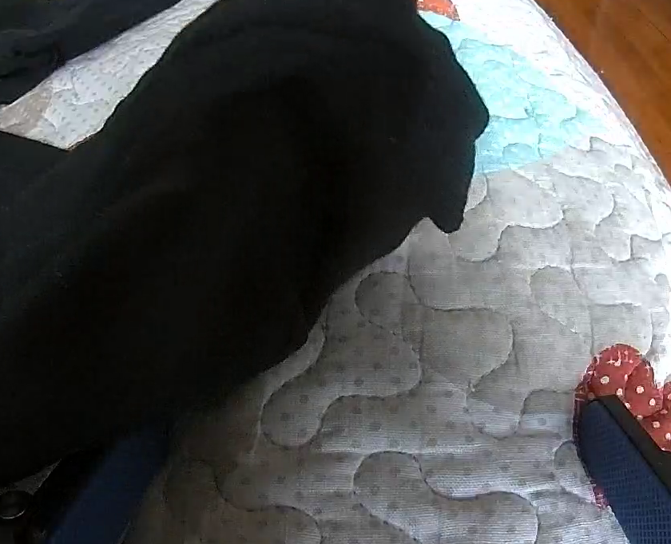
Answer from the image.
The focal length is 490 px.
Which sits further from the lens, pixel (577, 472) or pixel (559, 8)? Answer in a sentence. Pixel (559, 8) is deeper.
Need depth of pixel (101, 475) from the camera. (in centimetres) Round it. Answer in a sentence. Its depth is about 8 centimeters.
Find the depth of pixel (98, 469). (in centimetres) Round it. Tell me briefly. Somewhere near 8 centimeters.
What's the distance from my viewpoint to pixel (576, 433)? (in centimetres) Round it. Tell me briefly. Looks like 10 centimeters.
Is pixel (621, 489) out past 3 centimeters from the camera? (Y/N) Y
